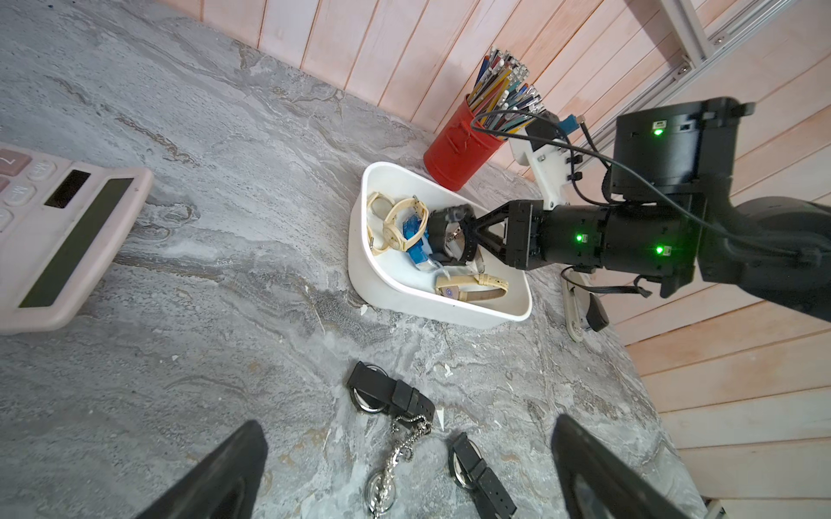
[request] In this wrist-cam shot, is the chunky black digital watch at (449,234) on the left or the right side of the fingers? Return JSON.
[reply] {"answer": "right"}
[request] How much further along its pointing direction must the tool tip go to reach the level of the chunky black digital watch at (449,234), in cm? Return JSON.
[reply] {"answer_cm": 26.4}
